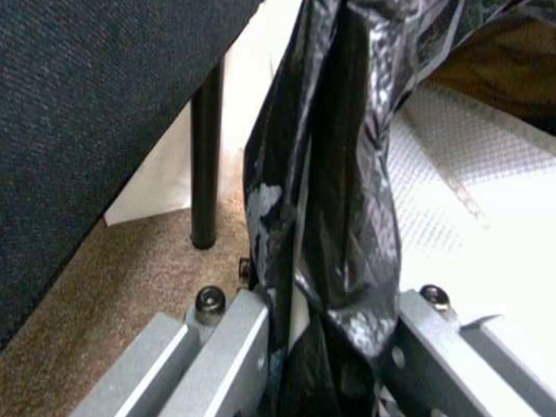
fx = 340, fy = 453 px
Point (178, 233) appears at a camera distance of 35 centimetres.
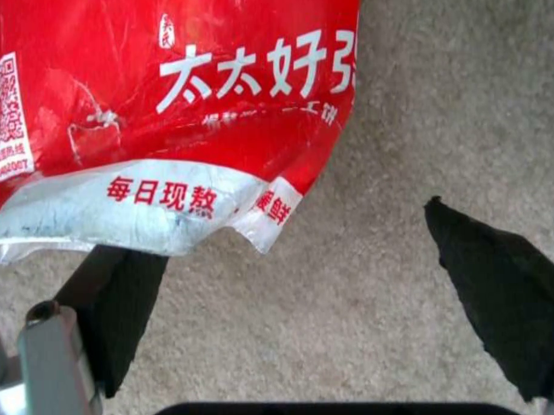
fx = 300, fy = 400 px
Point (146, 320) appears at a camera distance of 10 centimetres.
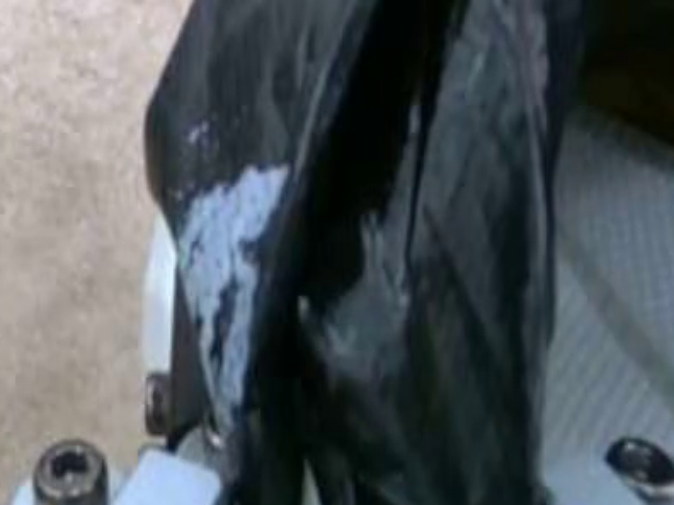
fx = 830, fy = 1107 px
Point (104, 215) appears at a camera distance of 61 centimetres.
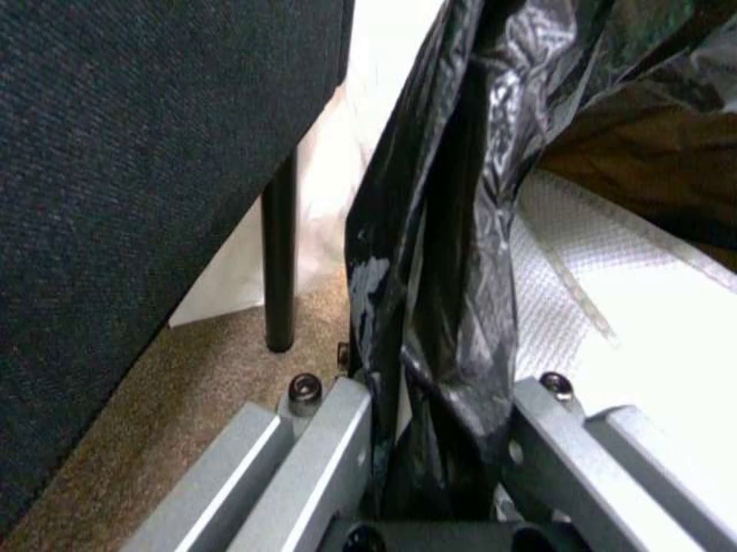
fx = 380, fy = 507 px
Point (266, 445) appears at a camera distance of 8 centimetres.
